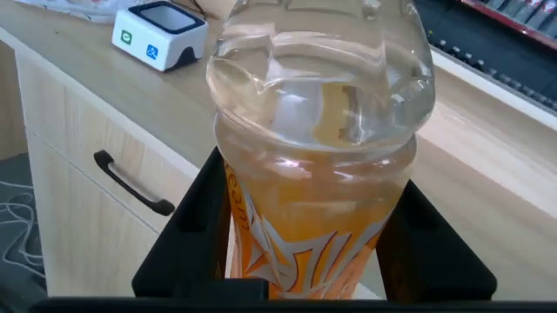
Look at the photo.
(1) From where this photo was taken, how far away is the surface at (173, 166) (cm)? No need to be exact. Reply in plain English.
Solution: The surface at (173, 166) sits about 33 centimeters away.
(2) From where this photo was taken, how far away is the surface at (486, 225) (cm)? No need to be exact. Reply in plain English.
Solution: The surface at (486, 225) sits about 49 centimeters away.
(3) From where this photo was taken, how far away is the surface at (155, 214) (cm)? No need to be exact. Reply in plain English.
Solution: The surface at (155, 214) sits about 39 centimeters away.
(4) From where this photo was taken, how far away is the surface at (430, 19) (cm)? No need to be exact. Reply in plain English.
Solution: The surface at (430, 19) sits about 175 centimeters away.
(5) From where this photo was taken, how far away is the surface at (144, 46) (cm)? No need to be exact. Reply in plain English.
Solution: The surface at (144, 46) sits about 42 centimeters away.
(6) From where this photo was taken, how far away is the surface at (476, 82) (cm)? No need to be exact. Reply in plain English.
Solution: The surface at (476, 82) sits about 51 centimeters away.
